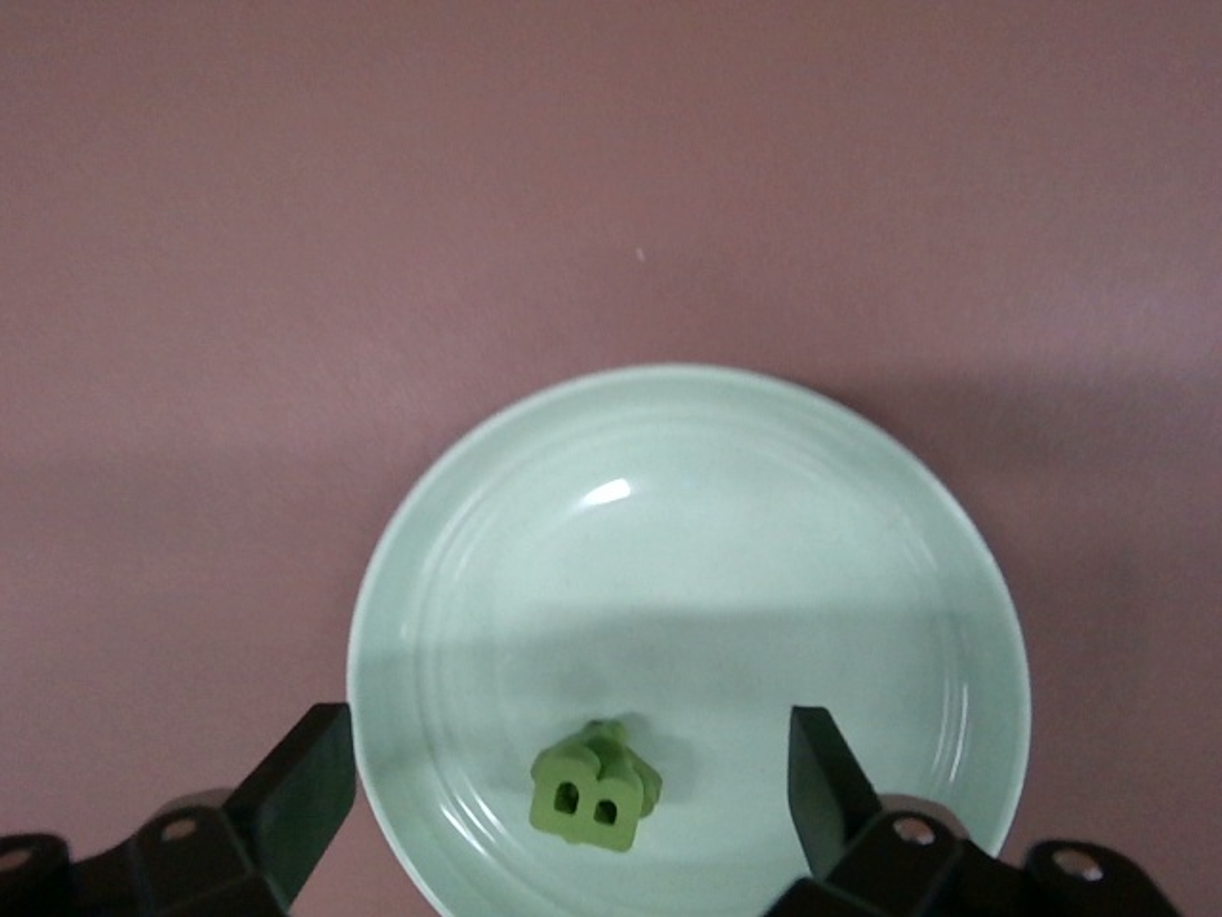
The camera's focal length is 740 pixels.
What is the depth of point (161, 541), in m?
0.262
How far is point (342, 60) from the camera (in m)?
0.242
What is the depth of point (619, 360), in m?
0.238
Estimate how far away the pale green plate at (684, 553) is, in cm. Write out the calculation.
True size ≈ 19.5 cm
Edges: (350, 641), (1020, 641)
Apparent size = 1020 - 350 = 670 px
Depth = focal length · true size / apparent size = 740 · 19.5 / 670 = 21.5 cm
